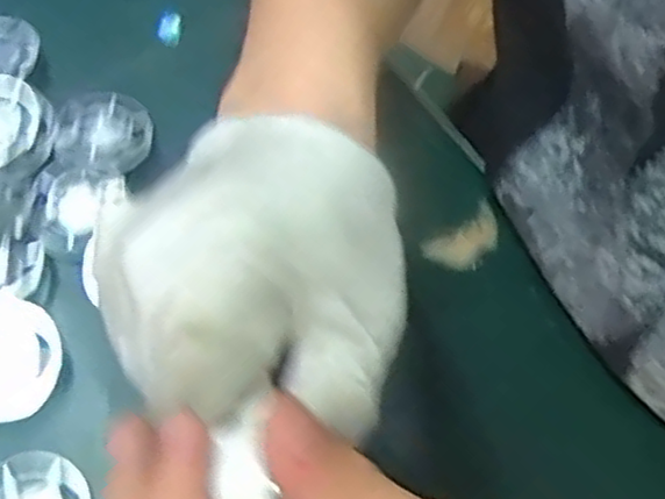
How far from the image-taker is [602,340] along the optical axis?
31.4cm

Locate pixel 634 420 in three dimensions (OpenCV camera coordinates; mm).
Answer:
(119, 67, 324)

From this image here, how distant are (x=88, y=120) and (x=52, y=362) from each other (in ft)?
0.355

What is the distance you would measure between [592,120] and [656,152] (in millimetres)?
52

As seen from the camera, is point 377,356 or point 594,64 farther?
point 594,64

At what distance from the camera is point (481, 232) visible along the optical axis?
1.135 ft

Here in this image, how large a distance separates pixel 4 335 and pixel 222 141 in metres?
0.122

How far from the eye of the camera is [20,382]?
0.292m

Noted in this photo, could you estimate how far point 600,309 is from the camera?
0.316 meters

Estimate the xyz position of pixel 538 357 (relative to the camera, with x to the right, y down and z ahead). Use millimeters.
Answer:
(84, 44, 334)

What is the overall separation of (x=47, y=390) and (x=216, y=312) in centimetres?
12.7

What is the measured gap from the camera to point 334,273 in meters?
0.212

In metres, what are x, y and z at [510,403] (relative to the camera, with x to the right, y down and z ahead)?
(0.073, 0.062, 0.333)

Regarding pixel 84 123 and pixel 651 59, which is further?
pixel 84 123

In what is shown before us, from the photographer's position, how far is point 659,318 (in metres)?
0.291

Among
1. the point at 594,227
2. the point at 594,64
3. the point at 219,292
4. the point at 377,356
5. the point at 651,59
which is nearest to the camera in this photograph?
the point at 219,292

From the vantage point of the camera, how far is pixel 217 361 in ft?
0.638

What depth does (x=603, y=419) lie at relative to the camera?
327 mm

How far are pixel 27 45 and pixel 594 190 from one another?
25.1cm

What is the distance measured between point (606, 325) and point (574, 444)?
0.052 m

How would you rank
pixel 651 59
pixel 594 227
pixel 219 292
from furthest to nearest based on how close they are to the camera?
pixel 594 227
pixel 651 59
pixel 219 292

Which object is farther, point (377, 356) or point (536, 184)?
point (536, 184)

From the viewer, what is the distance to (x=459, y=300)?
335mm
